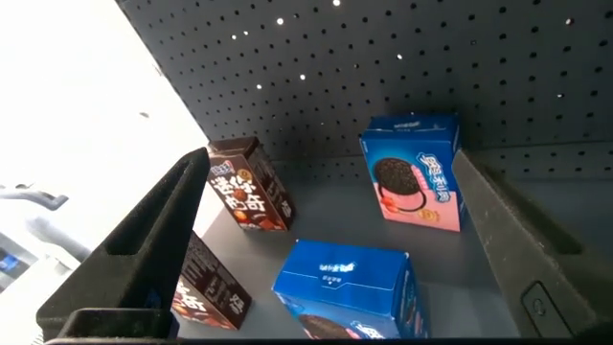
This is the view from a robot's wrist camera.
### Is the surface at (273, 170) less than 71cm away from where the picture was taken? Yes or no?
Yes

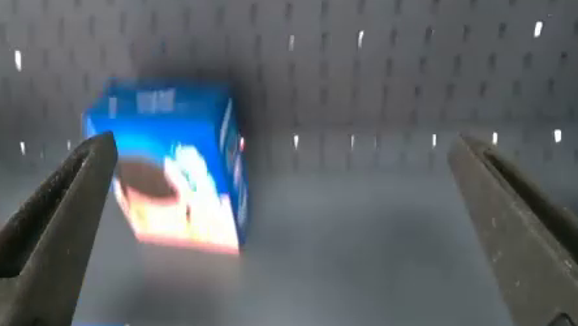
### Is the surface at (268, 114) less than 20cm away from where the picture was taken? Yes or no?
No

